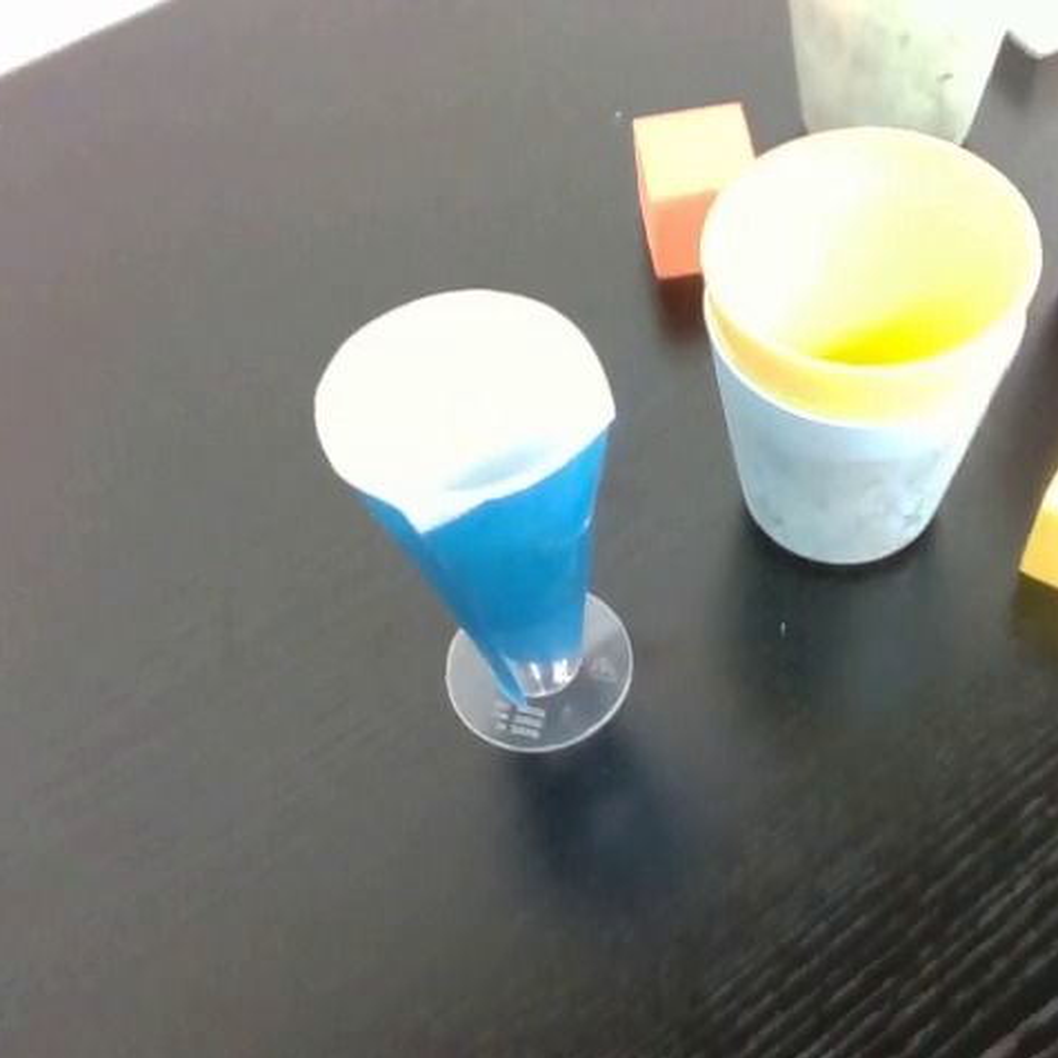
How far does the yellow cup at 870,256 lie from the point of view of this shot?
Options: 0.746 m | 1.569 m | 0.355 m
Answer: 0.355 m
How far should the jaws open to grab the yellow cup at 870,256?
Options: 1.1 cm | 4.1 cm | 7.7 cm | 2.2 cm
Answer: 7.7 cm
